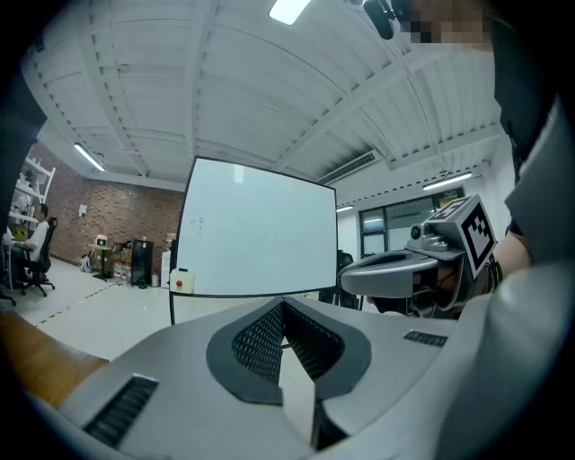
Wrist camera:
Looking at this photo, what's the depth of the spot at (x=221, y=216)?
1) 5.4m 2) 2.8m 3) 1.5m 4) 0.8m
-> 4) 0.8m
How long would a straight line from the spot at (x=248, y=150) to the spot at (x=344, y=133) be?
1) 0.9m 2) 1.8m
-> 2) 1.8m
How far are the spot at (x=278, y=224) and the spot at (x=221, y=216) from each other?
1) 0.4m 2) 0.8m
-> 1) 0.4m
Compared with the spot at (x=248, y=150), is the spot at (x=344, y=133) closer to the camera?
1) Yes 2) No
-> 1) Yes
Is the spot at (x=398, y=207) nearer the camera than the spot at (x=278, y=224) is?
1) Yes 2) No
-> 2) No
